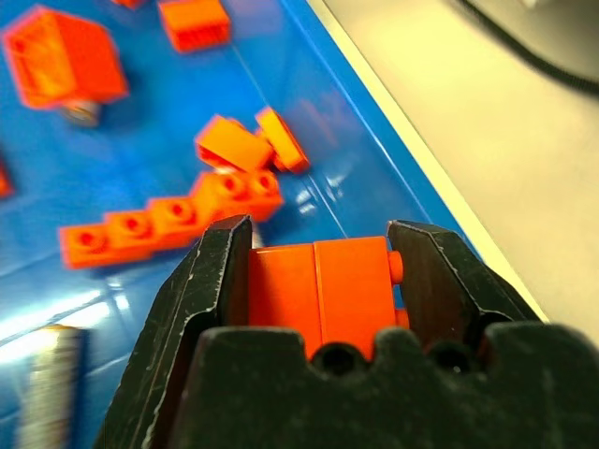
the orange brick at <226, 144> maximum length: 0.033m.
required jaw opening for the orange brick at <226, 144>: 0.020m.
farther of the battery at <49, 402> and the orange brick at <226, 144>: The orange brick.
